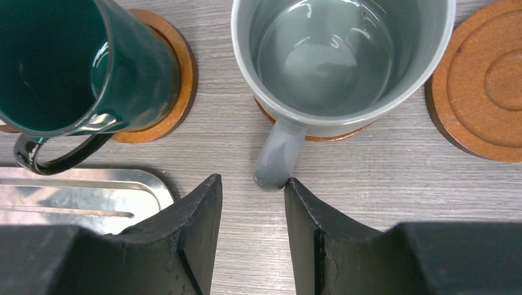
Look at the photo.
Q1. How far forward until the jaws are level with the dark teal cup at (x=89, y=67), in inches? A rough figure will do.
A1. 4 in.

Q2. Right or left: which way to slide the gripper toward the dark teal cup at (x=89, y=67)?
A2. Left.

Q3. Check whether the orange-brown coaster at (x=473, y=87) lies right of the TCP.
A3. Yes.

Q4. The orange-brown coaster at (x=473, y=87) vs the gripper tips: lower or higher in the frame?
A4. Higher.

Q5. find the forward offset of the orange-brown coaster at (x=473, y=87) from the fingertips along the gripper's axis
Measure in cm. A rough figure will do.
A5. 7 cm.

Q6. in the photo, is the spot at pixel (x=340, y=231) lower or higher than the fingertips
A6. Lower.

